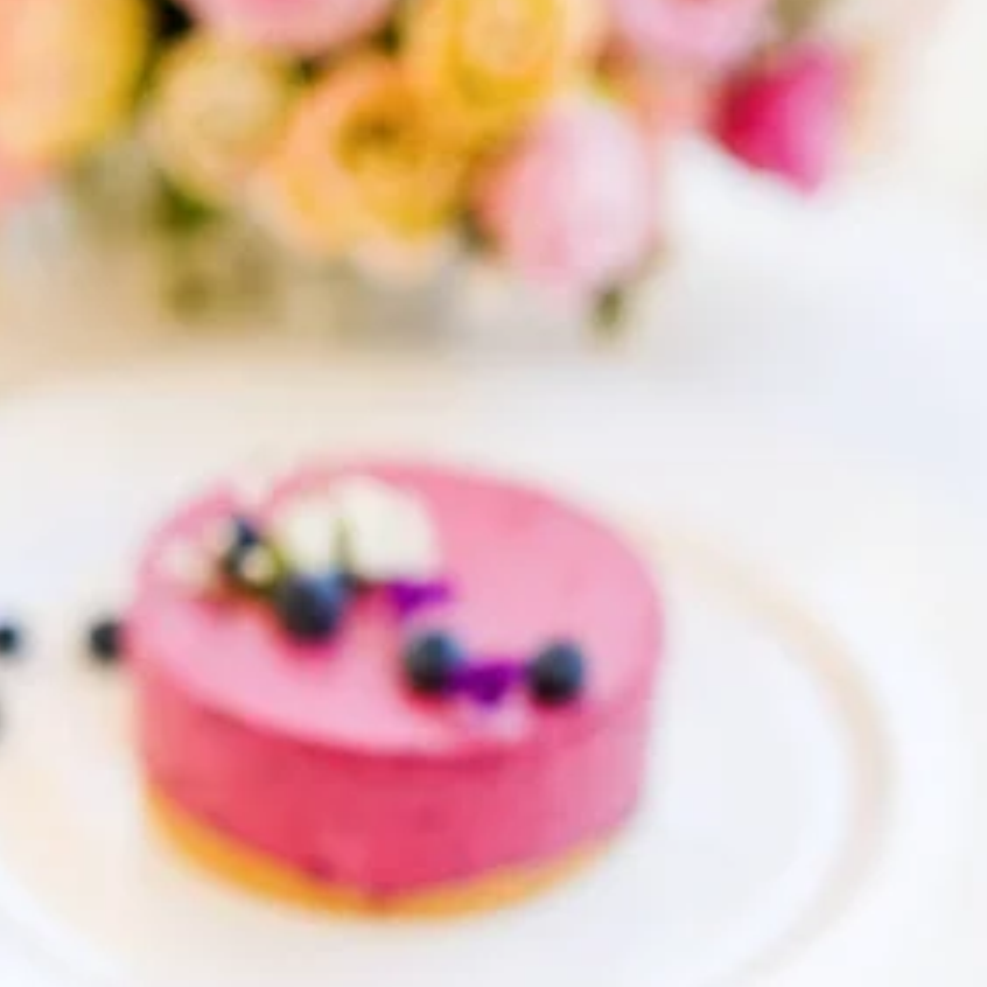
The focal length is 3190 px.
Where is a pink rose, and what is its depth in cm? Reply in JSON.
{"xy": [575, 197], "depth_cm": 69.3}
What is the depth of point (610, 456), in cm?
74.1
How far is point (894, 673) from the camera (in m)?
0.67
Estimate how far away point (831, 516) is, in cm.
71.7
